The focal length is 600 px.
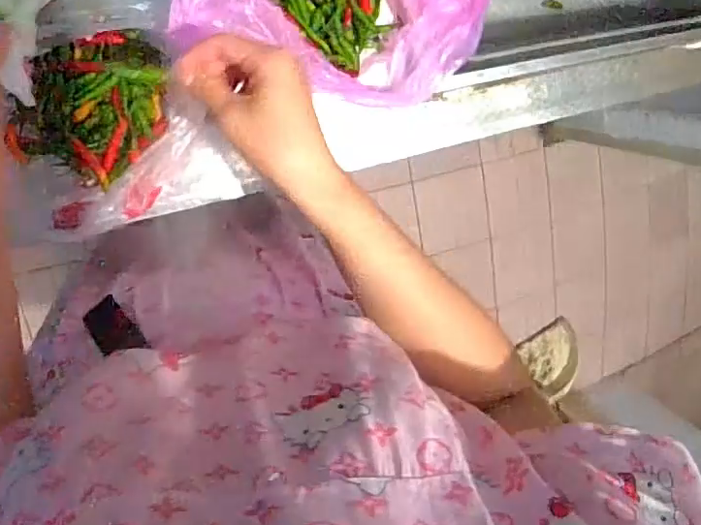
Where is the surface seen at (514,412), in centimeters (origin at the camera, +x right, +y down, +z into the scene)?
(11.3, 10.0, 37.9)

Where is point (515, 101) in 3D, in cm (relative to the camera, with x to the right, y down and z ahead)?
(19.1, -17.1, 63.2)

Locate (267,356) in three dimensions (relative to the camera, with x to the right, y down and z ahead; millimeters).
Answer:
(-50, 58, 362)

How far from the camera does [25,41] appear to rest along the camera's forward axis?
0.919ft

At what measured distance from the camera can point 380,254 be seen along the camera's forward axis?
38.3 centimetres

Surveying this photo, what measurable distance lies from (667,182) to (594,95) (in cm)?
129.7

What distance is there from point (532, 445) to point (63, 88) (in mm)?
469

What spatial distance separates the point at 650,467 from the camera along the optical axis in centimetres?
28.9

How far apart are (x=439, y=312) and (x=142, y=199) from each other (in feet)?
0.931

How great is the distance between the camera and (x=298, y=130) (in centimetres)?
36.0

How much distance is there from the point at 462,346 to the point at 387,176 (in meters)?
1.091

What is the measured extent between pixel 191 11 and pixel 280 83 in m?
0.125

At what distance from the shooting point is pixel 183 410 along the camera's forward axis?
0.318 metres

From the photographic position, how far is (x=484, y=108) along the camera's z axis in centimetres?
62.1

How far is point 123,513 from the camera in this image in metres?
0.239

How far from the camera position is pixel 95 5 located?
0.457 metres

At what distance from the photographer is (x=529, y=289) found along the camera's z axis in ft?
5.624

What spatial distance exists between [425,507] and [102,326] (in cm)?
28.8
